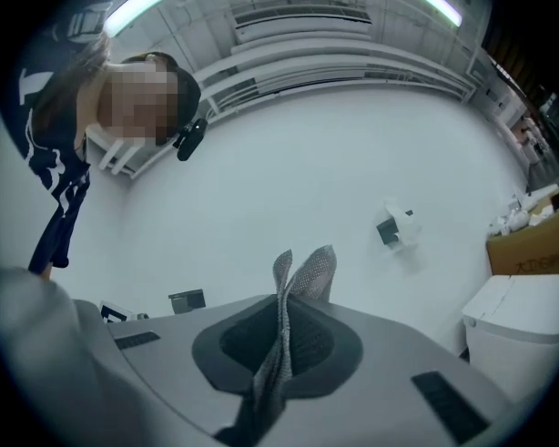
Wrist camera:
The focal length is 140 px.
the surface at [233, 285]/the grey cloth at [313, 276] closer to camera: the grey cloth at [313, 276]
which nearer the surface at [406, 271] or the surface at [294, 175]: the surface at [406, 271]
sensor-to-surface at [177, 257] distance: 82 cm
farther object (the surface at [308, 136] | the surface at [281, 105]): the surface at [281, 105]
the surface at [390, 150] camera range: 75 cm
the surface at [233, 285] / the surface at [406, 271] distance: 91 cm
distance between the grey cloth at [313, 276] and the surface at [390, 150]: 113 cm
